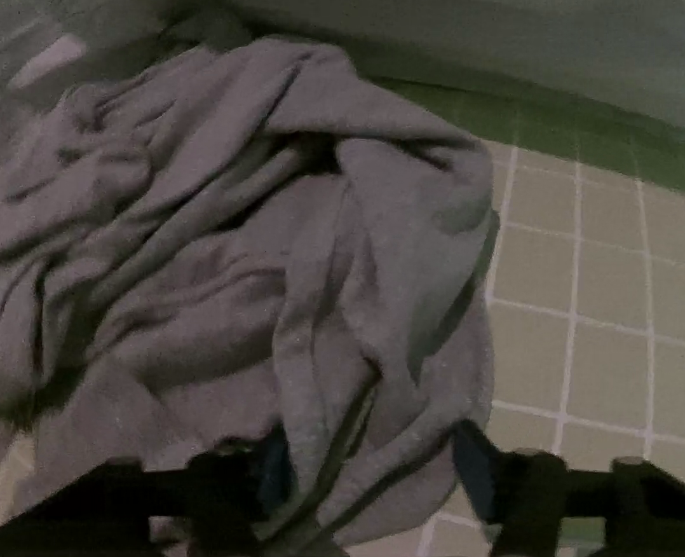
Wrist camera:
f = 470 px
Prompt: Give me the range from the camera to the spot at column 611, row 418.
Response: Approximately 6.0 inches.

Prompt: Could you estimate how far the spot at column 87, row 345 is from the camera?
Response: Close to 6.8 inches.

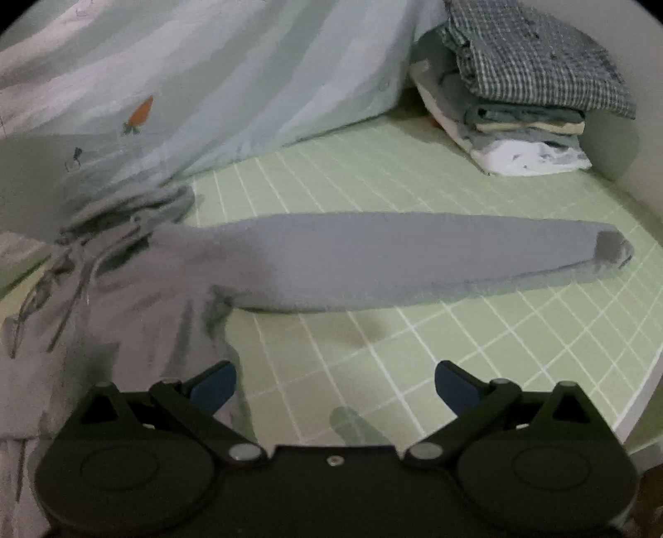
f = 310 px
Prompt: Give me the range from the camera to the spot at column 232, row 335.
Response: Approximately 10.0 inches.

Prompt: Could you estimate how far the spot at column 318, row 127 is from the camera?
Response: Close to 19.8 inches.

